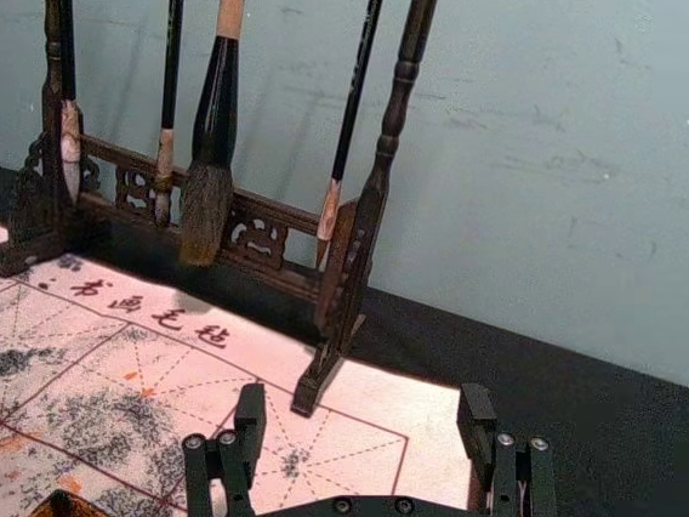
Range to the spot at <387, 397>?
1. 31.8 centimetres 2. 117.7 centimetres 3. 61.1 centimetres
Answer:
1
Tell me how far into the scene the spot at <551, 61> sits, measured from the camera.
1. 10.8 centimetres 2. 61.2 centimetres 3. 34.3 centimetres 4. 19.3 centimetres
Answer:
3
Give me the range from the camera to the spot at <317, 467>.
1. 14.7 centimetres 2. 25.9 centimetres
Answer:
2
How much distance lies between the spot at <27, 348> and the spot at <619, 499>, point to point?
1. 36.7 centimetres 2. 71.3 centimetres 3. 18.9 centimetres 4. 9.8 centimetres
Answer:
1
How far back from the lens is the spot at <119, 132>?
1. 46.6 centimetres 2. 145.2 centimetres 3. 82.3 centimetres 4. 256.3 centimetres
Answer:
1
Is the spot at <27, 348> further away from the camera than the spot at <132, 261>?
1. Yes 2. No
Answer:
2
